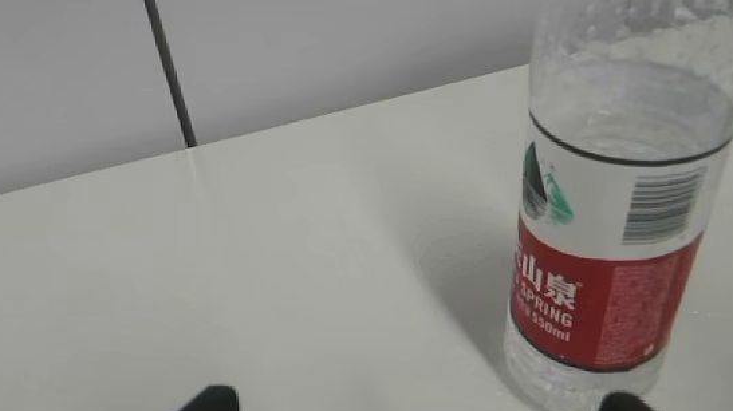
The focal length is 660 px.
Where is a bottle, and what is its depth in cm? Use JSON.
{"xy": [646, 47], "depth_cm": 17.3}
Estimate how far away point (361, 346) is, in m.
0.292
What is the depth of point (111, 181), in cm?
40.7
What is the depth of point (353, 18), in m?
0.457
